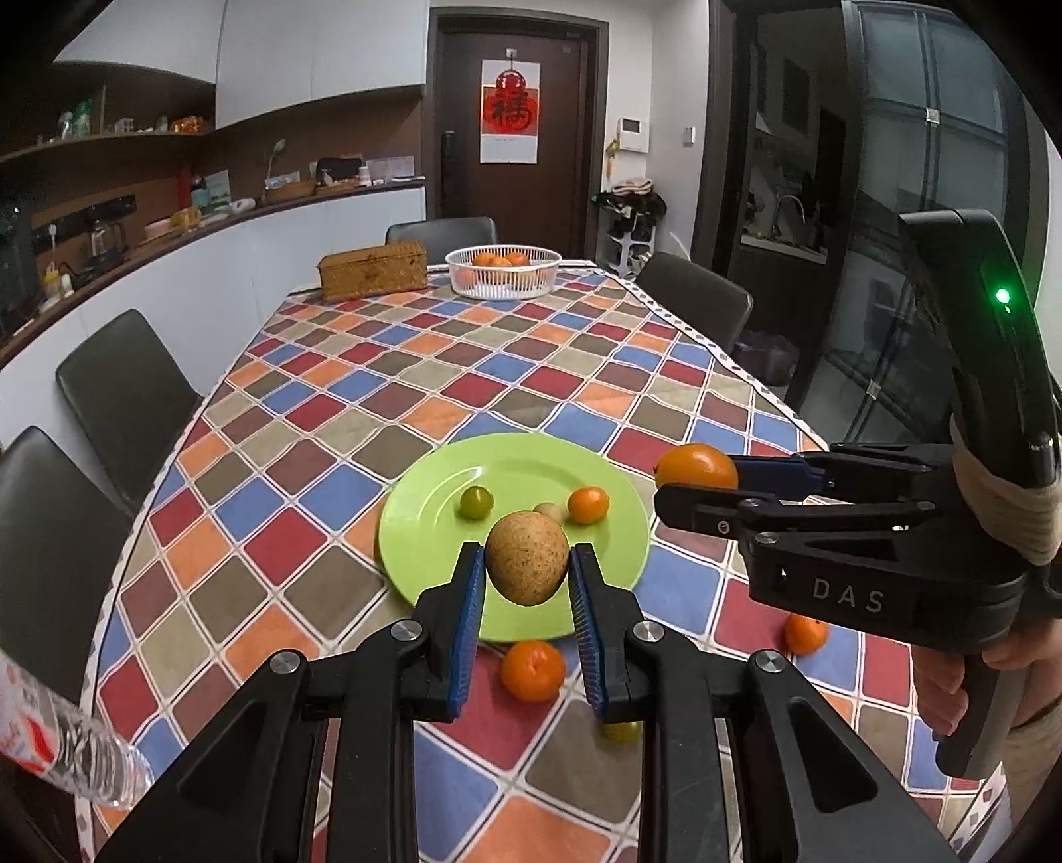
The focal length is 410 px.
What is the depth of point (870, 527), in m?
0.084
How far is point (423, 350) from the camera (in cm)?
62.1
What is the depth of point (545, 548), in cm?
11.3
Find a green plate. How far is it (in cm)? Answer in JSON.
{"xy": [432, 518], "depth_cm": 34.3}
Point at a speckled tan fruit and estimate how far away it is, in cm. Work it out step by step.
Pixel: (528, 558)
Edges: (486, 557), (568, 553)
Size in the image = sqrt((568 - 486)^2 + (557 - 553)^2) = 82 px
Physical size: about 2.4 cm
Distance = focal length * physical size / size in the image = 410 * 2.4 / 82 = 12.0 cm
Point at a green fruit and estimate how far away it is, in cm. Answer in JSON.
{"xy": [476, 503], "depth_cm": 34.1}
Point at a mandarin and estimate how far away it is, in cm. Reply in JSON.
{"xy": [533, 671], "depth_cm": 21.9}
